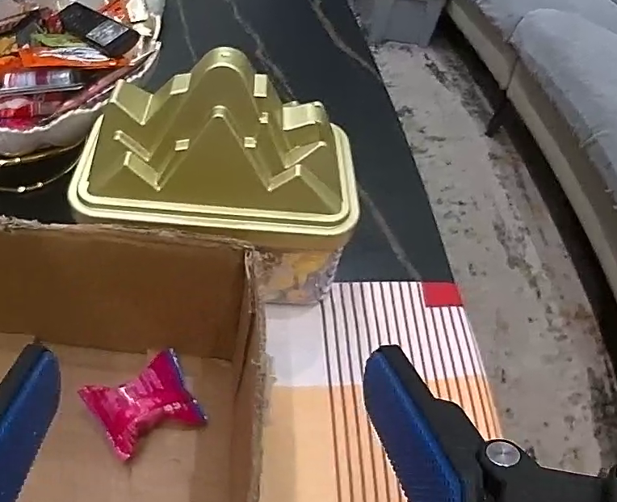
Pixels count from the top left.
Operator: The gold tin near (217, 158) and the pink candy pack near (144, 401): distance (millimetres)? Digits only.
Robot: 166
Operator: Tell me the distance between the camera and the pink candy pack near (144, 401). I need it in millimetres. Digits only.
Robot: 300
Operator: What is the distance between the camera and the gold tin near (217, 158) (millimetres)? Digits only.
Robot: 314
